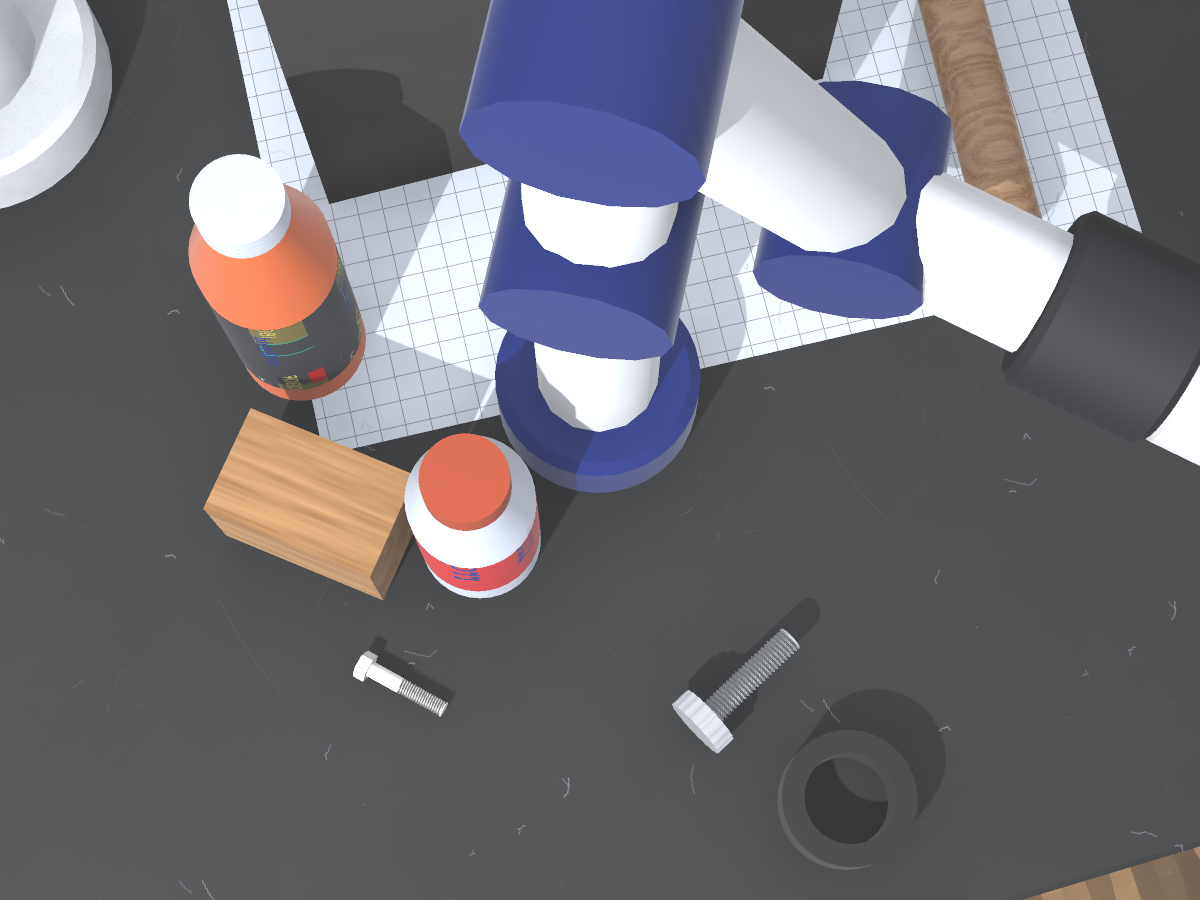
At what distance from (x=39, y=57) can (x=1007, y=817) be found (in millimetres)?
456

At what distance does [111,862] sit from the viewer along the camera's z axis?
2.437 feet

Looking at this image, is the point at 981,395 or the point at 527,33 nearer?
the point at 527,33

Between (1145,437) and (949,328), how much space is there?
0.411 ft

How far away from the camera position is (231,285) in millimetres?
671

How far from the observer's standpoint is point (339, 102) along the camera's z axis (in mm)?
719

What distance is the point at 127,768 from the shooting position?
2.463 ft

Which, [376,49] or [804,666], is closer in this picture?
[376,49]

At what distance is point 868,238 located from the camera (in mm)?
660

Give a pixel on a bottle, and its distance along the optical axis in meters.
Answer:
[474, 515], 0.672 meters

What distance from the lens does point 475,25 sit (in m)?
0.690

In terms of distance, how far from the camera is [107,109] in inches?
31.81

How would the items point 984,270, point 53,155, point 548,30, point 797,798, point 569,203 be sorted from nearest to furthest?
point 548,30 → point 569,203 → point 984,270 → point 797,798 → point 53,155

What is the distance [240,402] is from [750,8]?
0.240m

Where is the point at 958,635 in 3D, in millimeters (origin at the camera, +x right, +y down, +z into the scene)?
(132, 68, 763)

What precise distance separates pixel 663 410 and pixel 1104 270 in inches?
6.61

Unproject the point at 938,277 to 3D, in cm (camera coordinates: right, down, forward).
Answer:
(11.1, -5.6, 67.7)

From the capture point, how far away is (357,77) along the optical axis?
2.309ft
